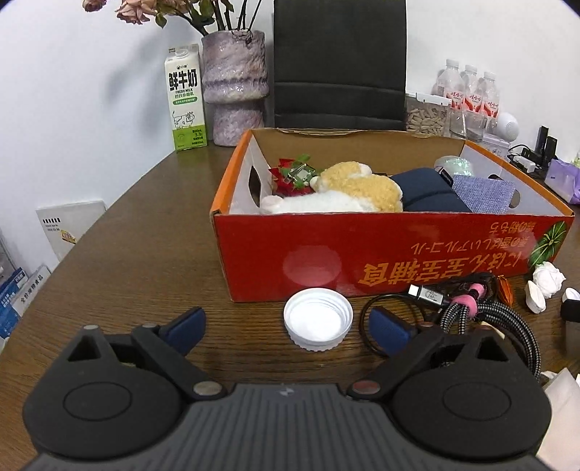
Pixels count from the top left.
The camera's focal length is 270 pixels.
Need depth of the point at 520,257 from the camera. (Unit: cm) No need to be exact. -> It's about 17 cm away.
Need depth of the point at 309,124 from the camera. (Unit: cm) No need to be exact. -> It's about 49 cm away.
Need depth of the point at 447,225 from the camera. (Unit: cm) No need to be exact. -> It's about 15 cm away.
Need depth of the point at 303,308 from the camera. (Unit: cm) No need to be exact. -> It's about 16 cm away.
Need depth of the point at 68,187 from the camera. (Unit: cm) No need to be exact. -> It's about 70 cm away.
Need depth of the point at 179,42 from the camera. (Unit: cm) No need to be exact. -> It's about 48 cm away.
